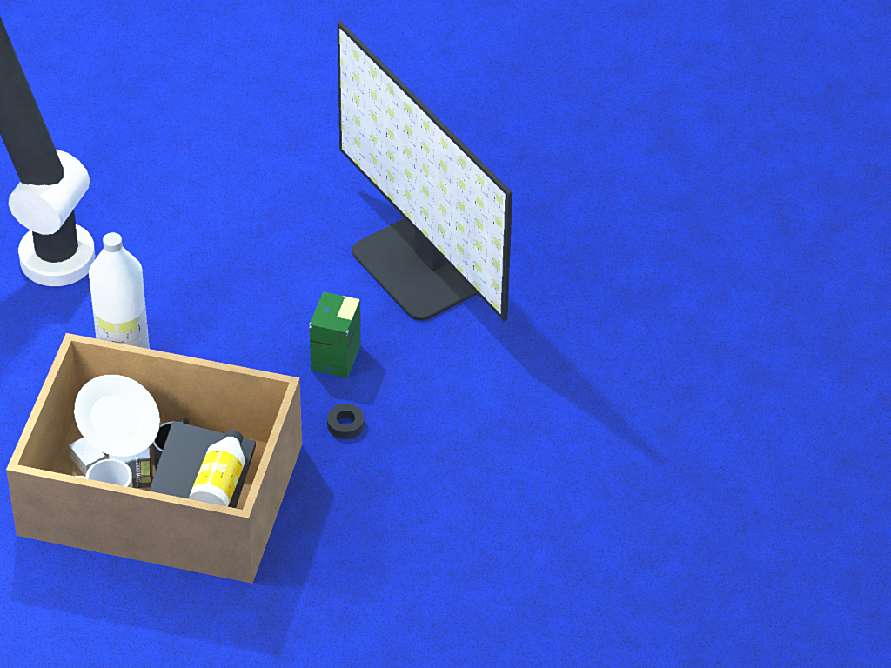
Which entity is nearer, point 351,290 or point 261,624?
point 261,624

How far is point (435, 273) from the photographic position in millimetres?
5280

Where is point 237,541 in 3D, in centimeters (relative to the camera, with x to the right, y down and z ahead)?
(-33.0, 32.9, 476.1)

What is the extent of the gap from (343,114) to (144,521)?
2.962 feet

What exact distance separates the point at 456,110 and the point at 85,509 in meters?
1.199

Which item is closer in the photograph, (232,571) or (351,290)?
(232,571)

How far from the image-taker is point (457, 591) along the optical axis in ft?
15.841

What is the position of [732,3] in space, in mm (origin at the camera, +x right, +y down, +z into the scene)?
(551, -635, 5774)

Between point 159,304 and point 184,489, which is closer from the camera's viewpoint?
point 184,489

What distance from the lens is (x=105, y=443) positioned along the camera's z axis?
15.979 feet

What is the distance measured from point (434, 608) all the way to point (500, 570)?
13.2 centimetres

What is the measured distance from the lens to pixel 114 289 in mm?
4939

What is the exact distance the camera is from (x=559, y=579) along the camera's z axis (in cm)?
484.7

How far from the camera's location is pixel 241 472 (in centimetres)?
484.7

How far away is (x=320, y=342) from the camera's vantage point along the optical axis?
5.077m

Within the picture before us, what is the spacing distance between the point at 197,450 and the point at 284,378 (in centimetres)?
18.4

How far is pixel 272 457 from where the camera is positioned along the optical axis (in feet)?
15.771
